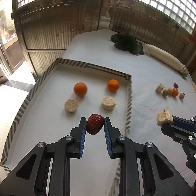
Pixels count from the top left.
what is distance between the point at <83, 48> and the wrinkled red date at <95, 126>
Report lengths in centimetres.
34 cm
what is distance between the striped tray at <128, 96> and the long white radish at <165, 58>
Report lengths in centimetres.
39 cm
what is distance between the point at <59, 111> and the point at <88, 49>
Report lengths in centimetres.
28 cm
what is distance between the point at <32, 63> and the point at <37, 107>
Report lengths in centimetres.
101 cm
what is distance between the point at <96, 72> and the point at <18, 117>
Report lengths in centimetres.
23 cm
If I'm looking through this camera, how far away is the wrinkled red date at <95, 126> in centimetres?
11 cm
